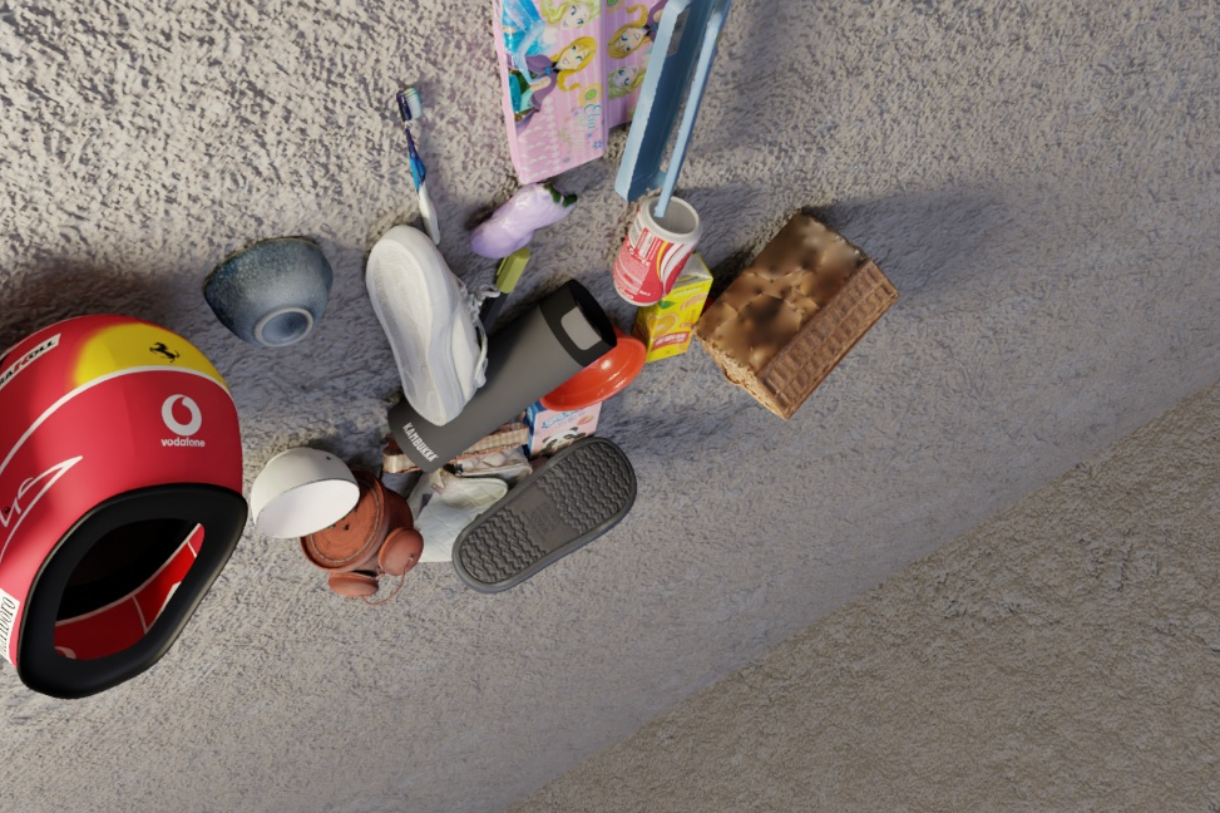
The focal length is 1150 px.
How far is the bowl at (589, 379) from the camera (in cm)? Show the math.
Edge pixels: (558, 411), (636, 338)
Physical size parallel to the image plane: about 11.8 cm
Apparent size = sqrt((636 - 558)^2 + (411 - 338)^2) = 107 px
Depth = focal length * physical size / apparent size = 1150 * 11.8 / 107 = 126.8 cm
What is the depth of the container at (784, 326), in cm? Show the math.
Edge pixels: (854, 246), (732, 382)
Physical size parallel to the image plane: about 19.9 cm
Apparent size = sqrt((854 - 732)^2 + (382 - 246)^2) = 183 px
Depth = focal length * physical size / apparent size = 1150 * 19.9 / 183 = 125.1 cm
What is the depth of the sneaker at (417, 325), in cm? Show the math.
Edge pixels: (393, 226), (459, 415)
Physical size parallel to the image plane: about 18.2 cm
Apparent size = sqrt((459 - 393)^2 + (415 - 226)^2) = 200 px
Depth = focal length * physical size / apparent size = 1150 * 18.2 / 200 = 104.7 cm
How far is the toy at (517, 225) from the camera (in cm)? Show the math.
Edge pixels: (473, 252), (559, 191)
Physical size parallel to the image plane: about 9.4 cm
Apparent size = sqrt((559 - 473)^2 + (252 - 191)^2) = 105 px
Depth = focal length * physical size / apparent size = 1150 * 9.4 / 105 = 103.0 cm
